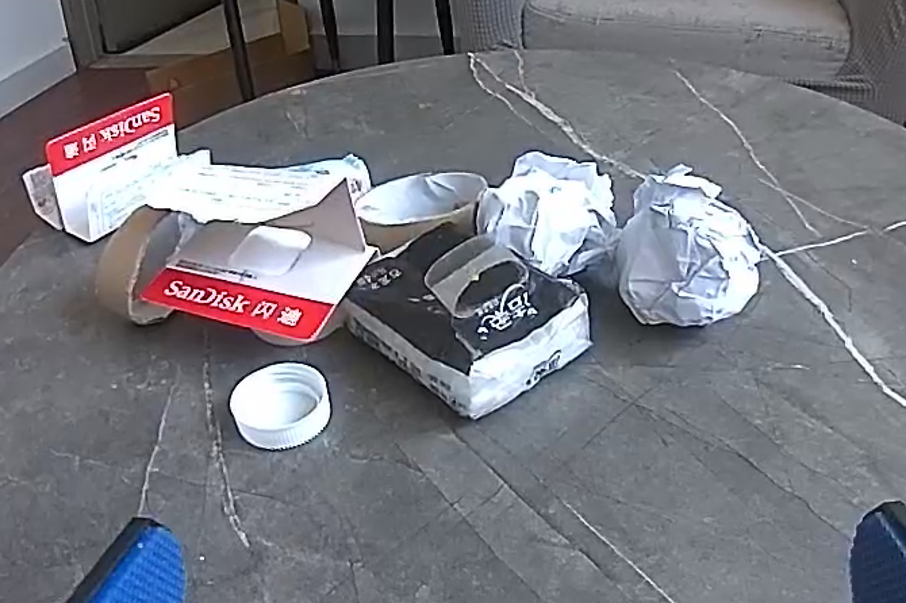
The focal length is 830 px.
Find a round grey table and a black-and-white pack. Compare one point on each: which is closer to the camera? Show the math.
Round grey table: at (518, 583), depth ≈ 20.1 cm
Black-and-white pack: at (478, 326), depth ≈ 25.0 cm
Depths: 20.1 < 25.0
Closer: round grey table
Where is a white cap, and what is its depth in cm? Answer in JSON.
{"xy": [277, 410], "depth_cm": 25.3}
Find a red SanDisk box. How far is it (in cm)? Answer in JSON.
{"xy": [248, 272], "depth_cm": 28.3}
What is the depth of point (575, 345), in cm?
26.4
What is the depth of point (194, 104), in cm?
180.7
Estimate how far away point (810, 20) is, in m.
1.095
